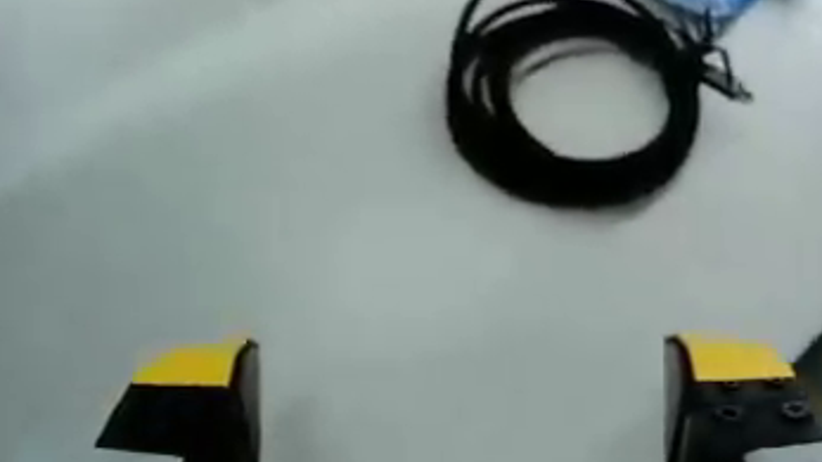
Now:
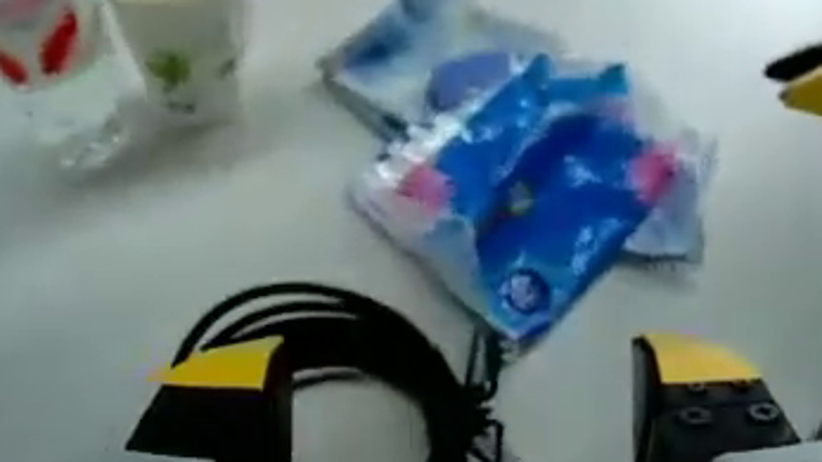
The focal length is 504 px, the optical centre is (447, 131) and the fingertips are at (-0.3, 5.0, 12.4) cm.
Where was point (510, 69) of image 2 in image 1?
out of view
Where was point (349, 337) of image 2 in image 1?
[593, 14]
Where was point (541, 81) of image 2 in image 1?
out of view
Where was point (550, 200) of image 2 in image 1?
out of view
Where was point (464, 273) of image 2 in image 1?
out of view
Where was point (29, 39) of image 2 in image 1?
out of view
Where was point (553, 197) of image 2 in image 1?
out of view
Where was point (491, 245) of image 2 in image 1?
out of view
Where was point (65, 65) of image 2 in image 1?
out of view
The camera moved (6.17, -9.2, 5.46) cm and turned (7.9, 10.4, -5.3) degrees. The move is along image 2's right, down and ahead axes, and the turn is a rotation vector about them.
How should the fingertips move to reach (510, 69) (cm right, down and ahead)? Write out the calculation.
Same point in image 1: out of view, so can't triangulate
Estimated depth ≈ 27.4 cm
Right of the camera = (x - centre x) * depth / focal length = (510 - 447) * 27.4 / 504 = 3.4 cm
Down from the camera = (y - centre y) * depth / focal length = (69 - 131) * 27.4 / 504 = -3.4 cm
From the fingertips = (right, down, depth) - fingertips = (3.4, -3.4, 27.4) - (-0.3, 5.0, 12.4) = (3.7, -8.4, 15.0) cm
Between the fingers? no
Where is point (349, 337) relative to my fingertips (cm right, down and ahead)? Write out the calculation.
Same point in image 1: (593, 14)
Lens distortion: too large to triangulate
Estimated depth ≈ 17.2 cm
Right of the camera ≈ -3.6 cm
Down from the camera ≈ 7.6 cm
From the fingertips = (right, down, depth) - fingertips = (-3.6, 7.6, 17.2) - (-0.3, 5.0, 12.4) = (-3.3, 2.6, 4.8) cm
Between the fingers? no
